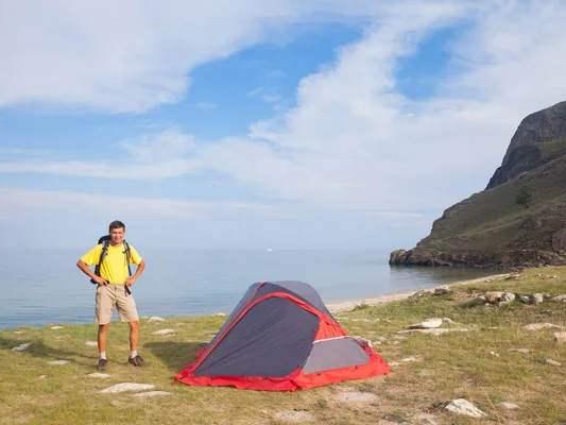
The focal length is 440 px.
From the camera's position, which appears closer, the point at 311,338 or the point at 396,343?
the point at 311,338

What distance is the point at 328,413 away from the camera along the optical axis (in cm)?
727

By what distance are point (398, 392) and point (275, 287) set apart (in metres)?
3.76

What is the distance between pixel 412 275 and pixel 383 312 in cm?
6033

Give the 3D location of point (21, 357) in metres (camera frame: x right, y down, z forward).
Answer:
(-6.67, 3.71, 11.52)

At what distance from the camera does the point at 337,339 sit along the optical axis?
32.4 feet

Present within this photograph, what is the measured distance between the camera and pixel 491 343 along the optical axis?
11.9 metres

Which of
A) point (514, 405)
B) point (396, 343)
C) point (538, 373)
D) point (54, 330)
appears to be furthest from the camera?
point (54, 330)

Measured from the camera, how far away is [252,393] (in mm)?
8483

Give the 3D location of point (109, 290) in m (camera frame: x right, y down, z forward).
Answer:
(-4.02, 1.82, 10.45)

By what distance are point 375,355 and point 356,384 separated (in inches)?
61.2

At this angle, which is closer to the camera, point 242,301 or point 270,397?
point 270,397

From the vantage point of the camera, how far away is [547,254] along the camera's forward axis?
73068mm

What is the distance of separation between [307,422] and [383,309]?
14.5 m

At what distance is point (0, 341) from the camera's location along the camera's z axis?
14.1 m

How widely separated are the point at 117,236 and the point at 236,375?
4.28 meters

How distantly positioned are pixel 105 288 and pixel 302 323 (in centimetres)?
461

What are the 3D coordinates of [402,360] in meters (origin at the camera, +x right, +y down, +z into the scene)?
(2.90, 3.58, 10.66)

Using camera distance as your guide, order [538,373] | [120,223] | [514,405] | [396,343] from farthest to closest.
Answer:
1. [396,343]
2. [120,223]
3. [538,373]
4. [514,405]

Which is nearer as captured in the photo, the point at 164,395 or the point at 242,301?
the point at 164,395

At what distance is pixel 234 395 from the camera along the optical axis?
8.34 meters

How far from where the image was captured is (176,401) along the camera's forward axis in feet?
26.0

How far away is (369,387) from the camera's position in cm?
870
